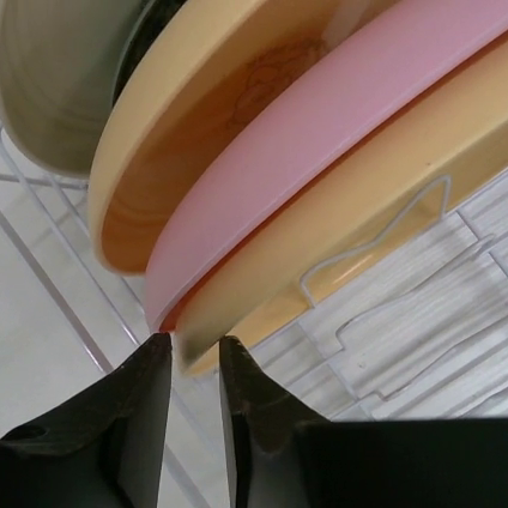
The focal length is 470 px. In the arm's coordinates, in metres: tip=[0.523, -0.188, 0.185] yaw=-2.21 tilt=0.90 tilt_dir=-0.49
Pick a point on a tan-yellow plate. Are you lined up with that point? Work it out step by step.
Tan-yellow plate: at (500, 104)
Going straight down, the gripper lands at: (191, 345)
Gap right in the image: about 0.073 m
Gap up in the image: about 0.053 m
Image right, in the arm's axes = (cos(yaw), sin(yaw)) = (cos(-2.21), sin(-2.21)) = (-0.597, -0.803)
Image up, in the arm's axes = (-sin(yaw), cos(yaw)) = (0.803, -0.597)
Move = gap right * image right + gap up * image up = 0.073 * (-0.597, -0.803) + 0.053 * (0.803, -0.597) = (-0.001, -0.090) m
Goal = tip + move = (0.523, -0.188) + (-0.001, -0.090) = (0.522, -0.278) m
Length of the move = sqrt((-0.001)^2 + (-0.090)^2) = 0.090 m
Lined up (within 0.02 m)? 0.090 >= 0.02, so no
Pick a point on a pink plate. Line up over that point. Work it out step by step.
Pink plate: at (401, 53)
Going straight down, the gripper lands at: (191, 345)
Gap right in the image: about 0.055 m
Gap up in the image: about 0.066 m
Image right, in the arm's axes = (cos(yaw), sin(yaw)) = (cos(-2.21), sin(-2.21)) = (-0.597, -0.803)
Image up, in the arm's axes = (-sin(yaw), cos(yaw)) = (0.803, -0.597)
Move = gap right * image right + gap up * image up = 0.055 * (-0.597, -0.803) + 0.066 * (0.803, -0.597) = (0.020, -0.084) m
Goal = tip + move = (0.523, -0.188) + (0.020, -0.084) = (0.543, -0.272) m
Length of the move = sqrt(0.020^2 + (-0.084)^2) = 0.086 m
Lined up already (within 0.02 m)? 0.086 >= 0.02, so no
